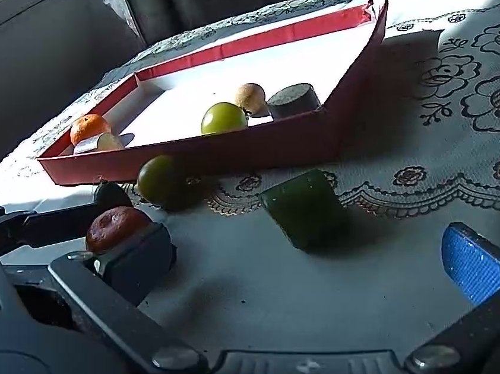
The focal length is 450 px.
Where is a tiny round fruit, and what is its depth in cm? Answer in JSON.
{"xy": [223, 115], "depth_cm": 31.2}
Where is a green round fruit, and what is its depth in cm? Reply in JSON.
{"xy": [157, 182], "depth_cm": 27.6}
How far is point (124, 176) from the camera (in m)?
0.338
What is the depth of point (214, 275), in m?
0.210
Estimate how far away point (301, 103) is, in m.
0.278
